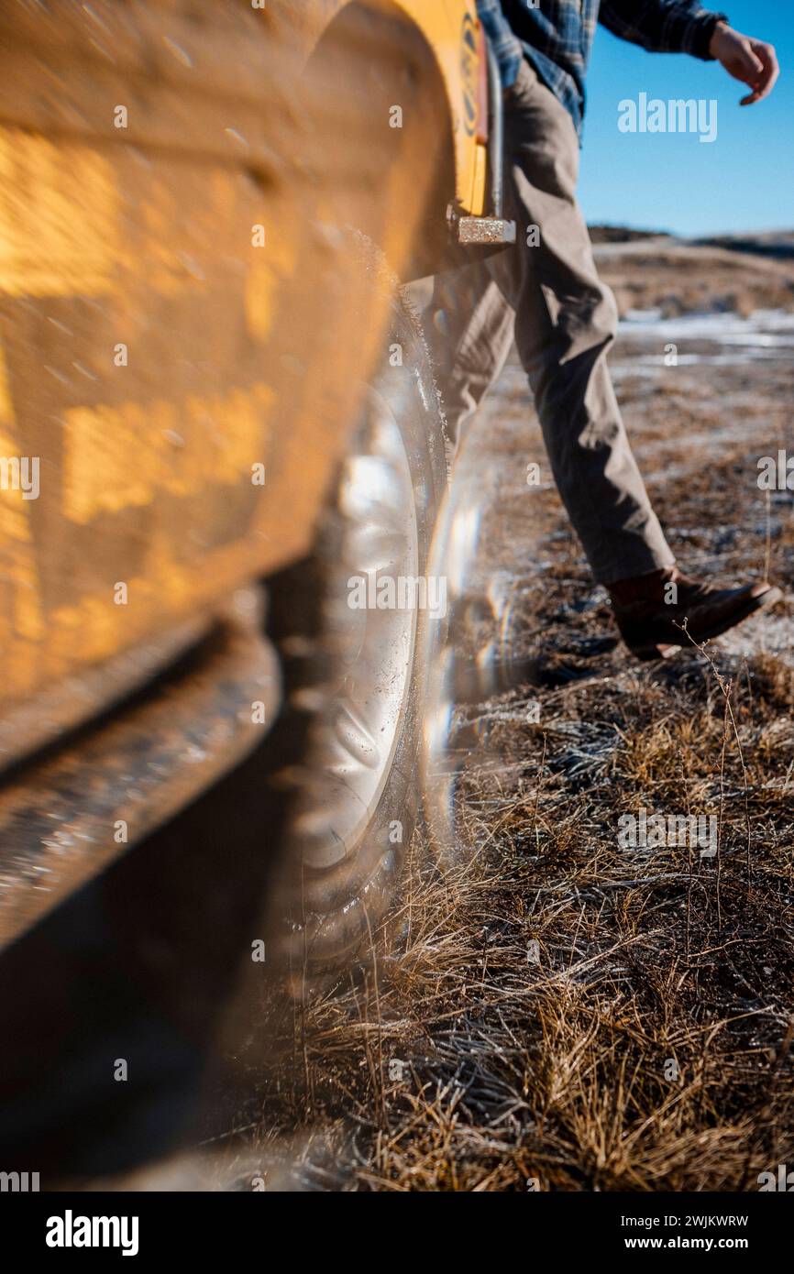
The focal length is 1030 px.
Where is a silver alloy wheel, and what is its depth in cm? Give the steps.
Pixel: (359, 642)
Endpoints: (333, 864), (382, 398)
Apparent span = √((382 - 333)² + (864 - 398)²) = 469 px
Actual span ≈ 53.3 cm
Distance from the camera = focal length × actual span / apparent span = 1030 × 53.3 / 469 = 117.1 cm
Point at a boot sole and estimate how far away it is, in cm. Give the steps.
Pixel: (714, 630)
Endpoints: (639, 659), (781, 595)
Apparent span = √((781 - 639)² + (659 - 595)²) = 156 px
Actual span ≈ 24.1 cm
Distance from the camera = focal length × actual span / apparent span = 1030 × 24.1 / 156 = 159.1 cm
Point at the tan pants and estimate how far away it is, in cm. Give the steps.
Pixel: (548, 336)
Endpoints: (525, 61), (605, 581)
Apparent span = √((605 - 525)² + (581 - 61)²) = 526 px
Actual span ≈ 79.4 cm
Distance from the camera = focal length × actual span / apparent span = 1030 × 79.4 / 526 = 155.5 cm
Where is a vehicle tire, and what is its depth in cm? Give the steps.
Pixel: (365, 657)
Endpoints: (324, 969), (375, 250)
Apparent span = √((375 - 324)² + (969 - 250)²) = 721 px
Actual span ≈ 81.9 cm
Distance from the camera = focal length × actual span / apparent span = 1030 × 81.9 / 721 = 117.0 cm
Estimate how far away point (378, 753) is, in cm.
121.1
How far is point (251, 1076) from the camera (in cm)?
104.5
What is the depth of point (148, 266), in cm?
91.8
